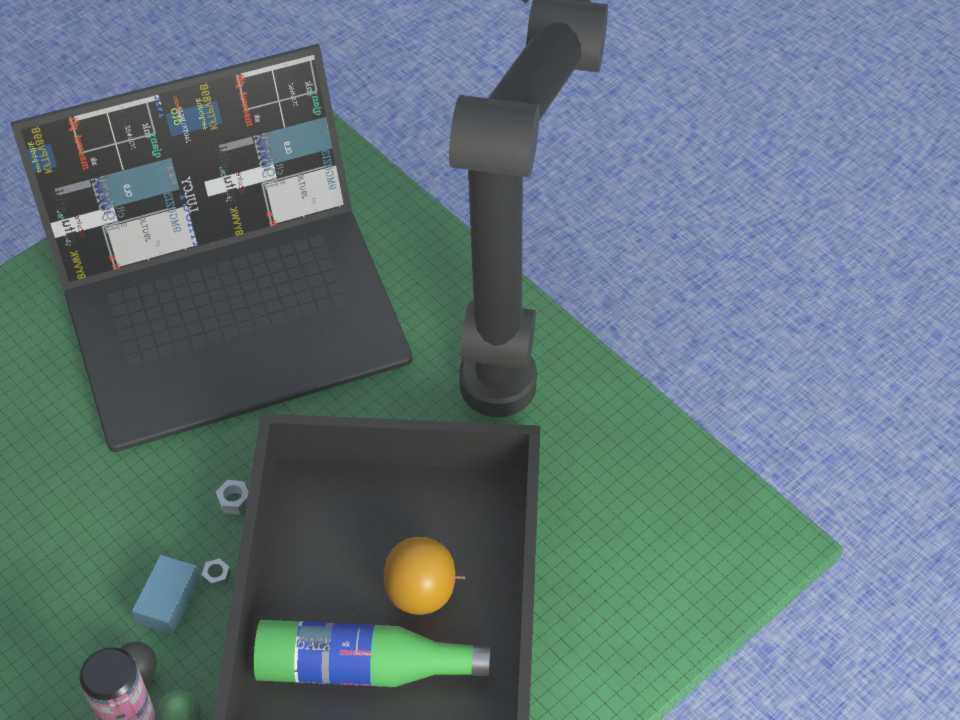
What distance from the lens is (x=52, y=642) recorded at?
169.9 centimetres

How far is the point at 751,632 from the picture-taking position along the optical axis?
5.621 feet

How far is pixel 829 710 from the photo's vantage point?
92.34 inches

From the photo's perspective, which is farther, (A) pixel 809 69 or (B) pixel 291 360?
(A) pixel 809 69

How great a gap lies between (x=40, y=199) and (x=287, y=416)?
39.8cm

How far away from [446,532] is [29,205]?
142.9 cm

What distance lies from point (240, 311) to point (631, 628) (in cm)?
59.2

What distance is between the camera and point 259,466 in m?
1.73

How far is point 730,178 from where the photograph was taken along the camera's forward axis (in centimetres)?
292.8

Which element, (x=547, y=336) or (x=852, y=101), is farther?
(x=852, y=101)

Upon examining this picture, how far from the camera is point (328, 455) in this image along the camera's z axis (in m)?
1.81

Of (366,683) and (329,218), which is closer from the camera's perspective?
(366,683)

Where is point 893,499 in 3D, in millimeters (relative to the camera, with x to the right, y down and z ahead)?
(636, 215, 2546)

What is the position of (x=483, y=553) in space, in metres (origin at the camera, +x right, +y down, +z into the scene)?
(0.004, 0.205, 1.755)

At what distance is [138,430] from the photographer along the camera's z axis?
6.021 ft

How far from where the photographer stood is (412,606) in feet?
5.47

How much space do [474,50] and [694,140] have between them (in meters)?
0.46
